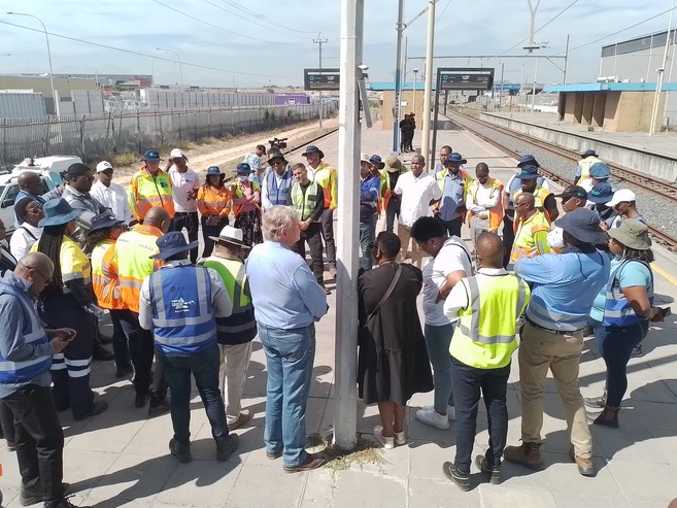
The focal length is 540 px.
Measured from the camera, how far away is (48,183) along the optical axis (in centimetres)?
1210

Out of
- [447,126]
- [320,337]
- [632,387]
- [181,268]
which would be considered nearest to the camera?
[181,268]

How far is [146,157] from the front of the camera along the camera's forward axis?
7127mm

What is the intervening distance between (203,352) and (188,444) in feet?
2.59

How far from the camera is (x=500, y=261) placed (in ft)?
11.1

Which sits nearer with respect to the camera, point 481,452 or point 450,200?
point 481,452

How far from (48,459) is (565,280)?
11.3 ft

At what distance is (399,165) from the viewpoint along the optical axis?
28.9 ft

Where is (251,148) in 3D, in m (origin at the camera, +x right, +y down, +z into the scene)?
(-6.31, -7.65, 39.13)

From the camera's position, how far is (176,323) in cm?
360

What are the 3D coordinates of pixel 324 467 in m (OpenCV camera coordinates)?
(-0.11, 1.54, 3.92)

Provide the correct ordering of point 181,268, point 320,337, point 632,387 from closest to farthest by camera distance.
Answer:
point 181,268, point 632,387, point 320,337

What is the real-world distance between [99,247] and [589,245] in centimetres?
382

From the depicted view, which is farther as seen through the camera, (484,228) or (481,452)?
(484,228)

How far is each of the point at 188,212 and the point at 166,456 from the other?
4.91 metres

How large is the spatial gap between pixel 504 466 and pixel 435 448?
51 centimetres

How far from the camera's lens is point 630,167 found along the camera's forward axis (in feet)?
75.7

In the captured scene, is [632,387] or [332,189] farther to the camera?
[332,189]

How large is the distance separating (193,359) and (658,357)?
4.81 metres

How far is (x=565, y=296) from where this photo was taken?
3575 millimetres

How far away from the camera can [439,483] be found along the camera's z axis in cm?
377

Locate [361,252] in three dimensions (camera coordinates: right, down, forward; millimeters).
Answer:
(322, -16, 7749)

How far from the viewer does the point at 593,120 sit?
47.3 metres
